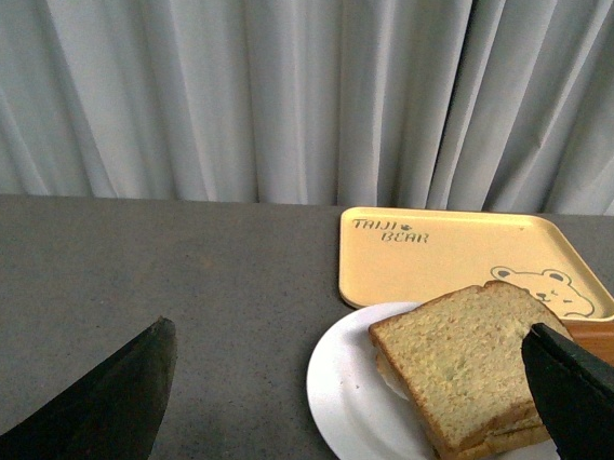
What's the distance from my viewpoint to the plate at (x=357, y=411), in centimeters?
About 35.2 cm.
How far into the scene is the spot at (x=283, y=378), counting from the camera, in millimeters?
About 391 mm.
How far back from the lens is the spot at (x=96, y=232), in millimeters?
About 634 mm.
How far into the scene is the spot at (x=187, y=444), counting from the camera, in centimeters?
About 33.3 cm.
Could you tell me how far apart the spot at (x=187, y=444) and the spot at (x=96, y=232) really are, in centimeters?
About 40.6 cm.
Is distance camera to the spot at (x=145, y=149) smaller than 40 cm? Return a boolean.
False
